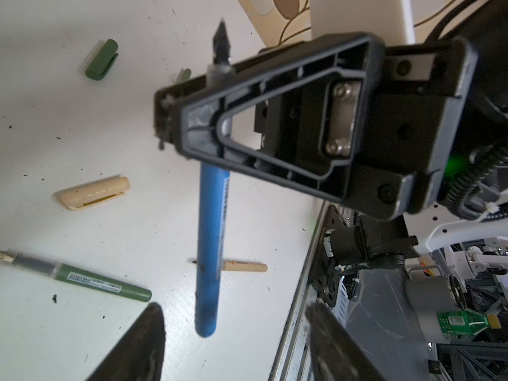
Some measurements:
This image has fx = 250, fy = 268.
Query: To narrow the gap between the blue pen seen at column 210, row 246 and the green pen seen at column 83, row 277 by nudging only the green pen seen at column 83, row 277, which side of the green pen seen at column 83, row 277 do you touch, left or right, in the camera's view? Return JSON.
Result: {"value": "left"}
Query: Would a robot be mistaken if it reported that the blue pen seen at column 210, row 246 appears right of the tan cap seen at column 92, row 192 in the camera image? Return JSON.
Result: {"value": "no"}
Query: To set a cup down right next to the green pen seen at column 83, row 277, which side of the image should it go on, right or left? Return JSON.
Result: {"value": "left"}
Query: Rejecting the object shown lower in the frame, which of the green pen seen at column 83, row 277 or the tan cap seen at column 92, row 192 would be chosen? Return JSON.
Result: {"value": "the tan cap"}
